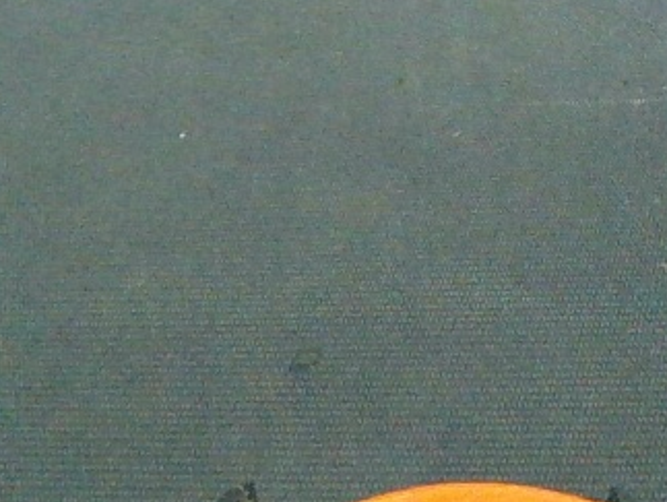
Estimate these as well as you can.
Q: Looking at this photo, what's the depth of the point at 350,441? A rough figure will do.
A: roughly 22 centimeters
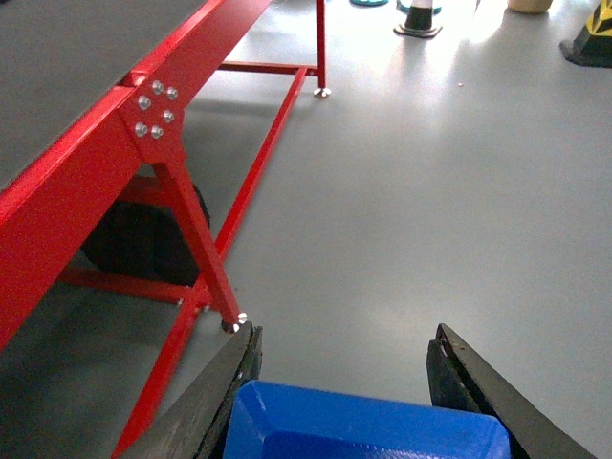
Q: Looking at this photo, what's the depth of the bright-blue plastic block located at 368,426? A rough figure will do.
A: roughly 6 centimeters
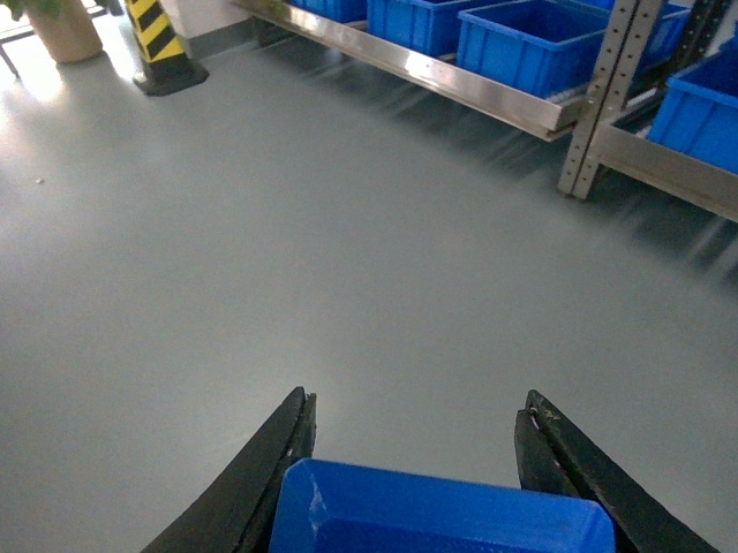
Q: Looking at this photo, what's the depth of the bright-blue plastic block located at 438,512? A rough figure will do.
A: roughly 6 centimeters
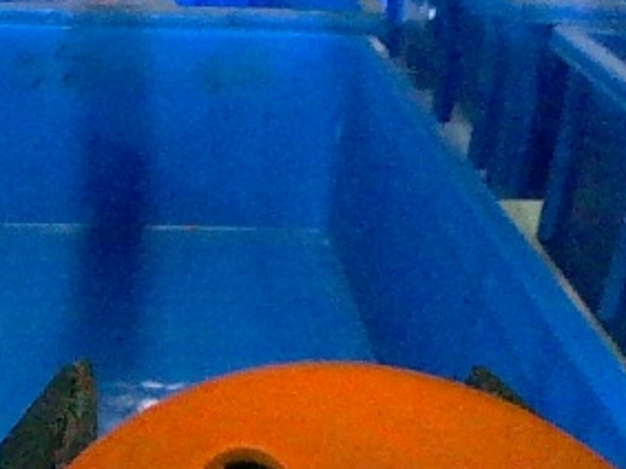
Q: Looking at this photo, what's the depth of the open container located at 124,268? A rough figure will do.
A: roughly 61 centimeters
